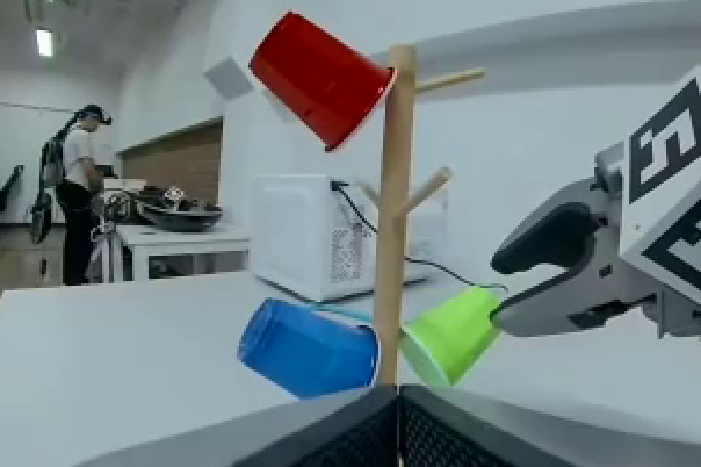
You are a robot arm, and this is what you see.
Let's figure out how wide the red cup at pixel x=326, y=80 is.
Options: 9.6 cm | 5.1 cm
5.1 cm
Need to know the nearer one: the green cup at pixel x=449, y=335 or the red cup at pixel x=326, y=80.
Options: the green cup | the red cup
the red cup
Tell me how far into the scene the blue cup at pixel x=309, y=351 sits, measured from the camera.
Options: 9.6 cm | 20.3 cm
20.3 cm
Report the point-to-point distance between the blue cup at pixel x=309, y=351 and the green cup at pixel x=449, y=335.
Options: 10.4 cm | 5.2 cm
10.4 cm
